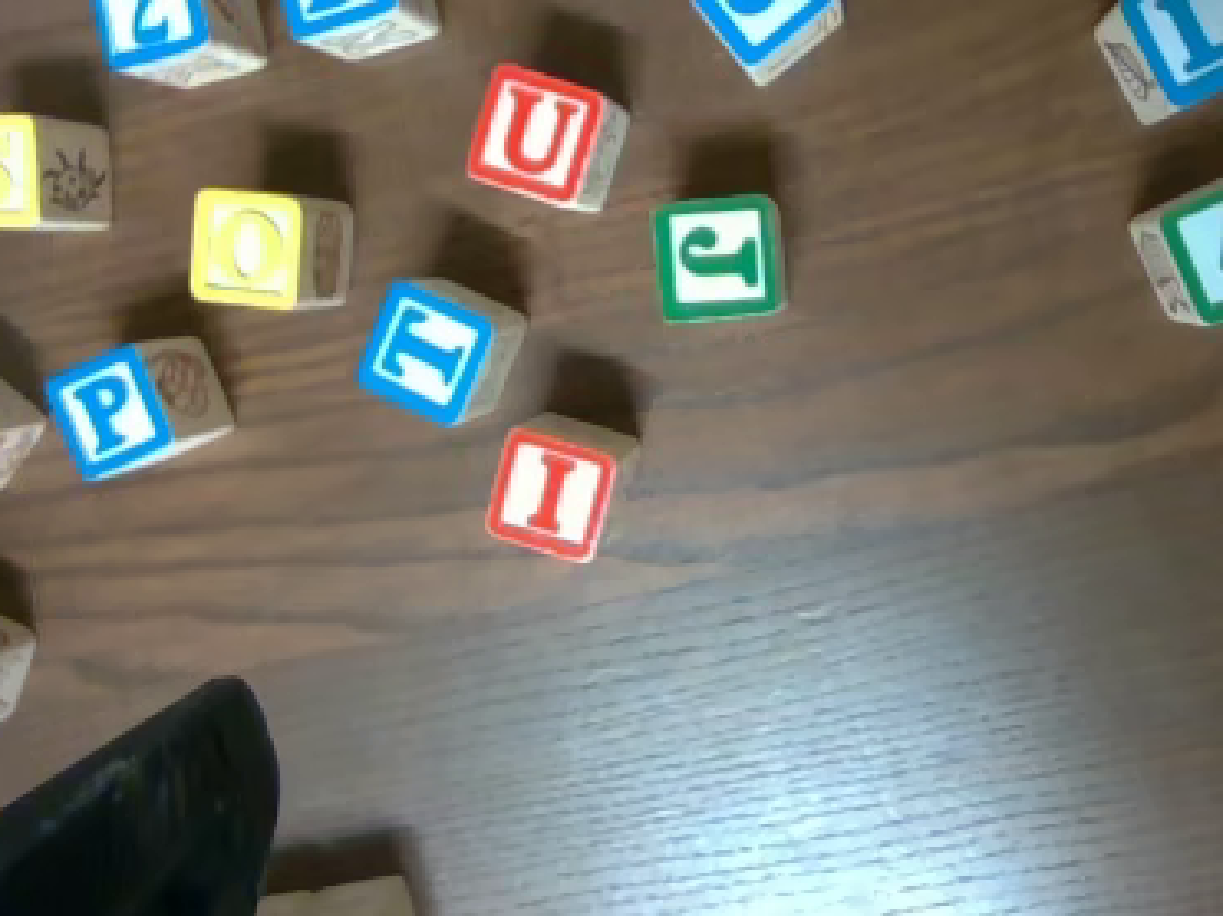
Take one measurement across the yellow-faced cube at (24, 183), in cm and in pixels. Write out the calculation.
Real size ≈ 3.0 cm
Opposite edges: (24, 116), (24, 228)
Apparent size = 228 - 116 = 112 px
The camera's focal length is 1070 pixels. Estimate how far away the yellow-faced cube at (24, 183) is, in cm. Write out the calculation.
Depth = focal length * real size / apparent size = 1070 * 3.0 / 112 = 28.7 cm
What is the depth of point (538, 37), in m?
0.299
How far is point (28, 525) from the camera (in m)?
0.326
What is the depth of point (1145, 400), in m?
0.289
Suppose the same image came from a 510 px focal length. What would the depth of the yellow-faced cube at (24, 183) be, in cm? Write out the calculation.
Depth = focal length * real size / apparent size = 510 * 3.0 / 112 = 13.7 cm
